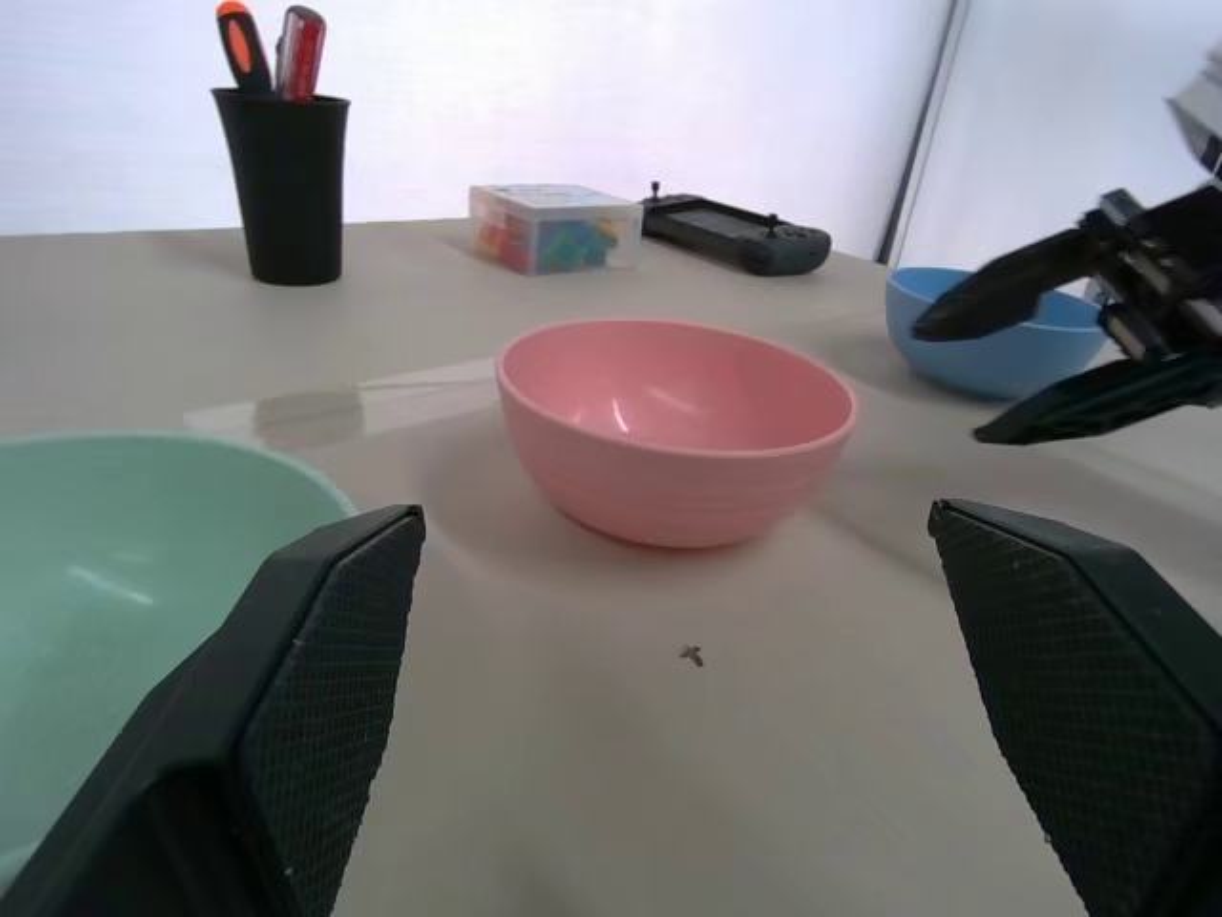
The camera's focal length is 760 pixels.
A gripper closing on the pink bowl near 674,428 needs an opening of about 4.5 inches.
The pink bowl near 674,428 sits 13.6 inches from the camera.
